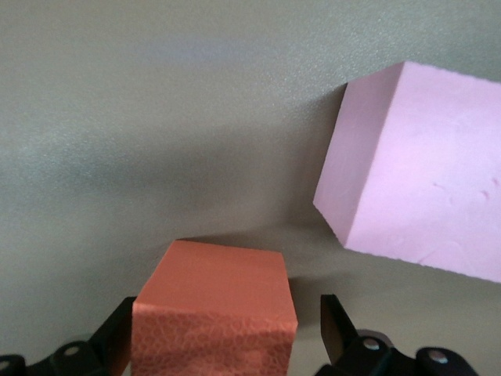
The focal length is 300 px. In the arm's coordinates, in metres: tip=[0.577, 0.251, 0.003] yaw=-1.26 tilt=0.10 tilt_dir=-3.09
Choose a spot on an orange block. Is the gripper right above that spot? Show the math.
Orange block: pixel (212, 293)
Going straight down, the gripper lands at: (233, 291)
Error right in the image ≈ -0.004 m
Error up in the image ≈ 0.027 m
Image right, in the arm's axes = (cos(yaw), sin(yaw)) = (cos(-1.26), sin(-1.26)) = (0.306, -0.952)
Image up, in the arm's axes = (-sin(yaw), cos(yaw)) = (0.952, 0.306)
Move = error right * image right + error up * image up = -0.004 * (0.306, -0.952) + 0.027 * (0.952, 0.306) = (0.024, 0.012) m
New position = tip + move = (0.577, 0.251) + (0.024, 0.012) = (0.601, 0.263) m
Distance to move = sqrt(0.024^2 + 0.012^2) = 0.027 m
Lined up (within 0.02 m)? 0.027 >= 0.02, so no
